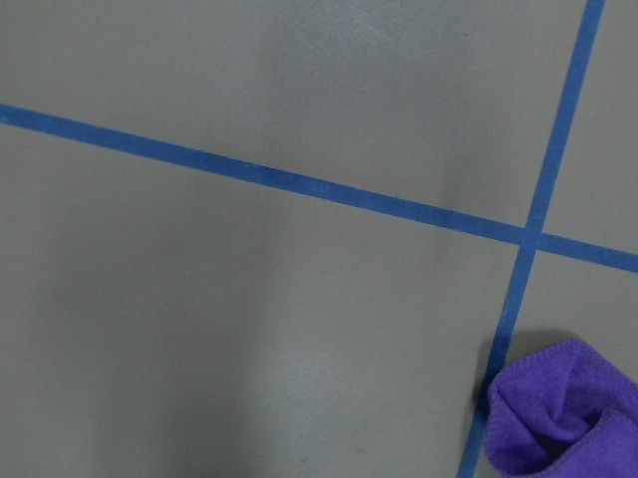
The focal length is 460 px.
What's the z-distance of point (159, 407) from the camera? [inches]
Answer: Approx. 9.9 inches.
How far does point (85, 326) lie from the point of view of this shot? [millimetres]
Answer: Approx. 247 millimetres.
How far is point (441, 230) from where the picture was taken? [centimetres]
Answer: Approx. 25.2 centimetres.
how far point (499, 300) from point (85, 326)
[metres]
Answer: Approx. 0.226 metres.
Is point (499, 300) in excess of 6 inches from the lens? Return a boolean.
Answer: True
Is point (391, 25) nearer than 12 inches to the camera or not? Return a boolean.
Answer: True
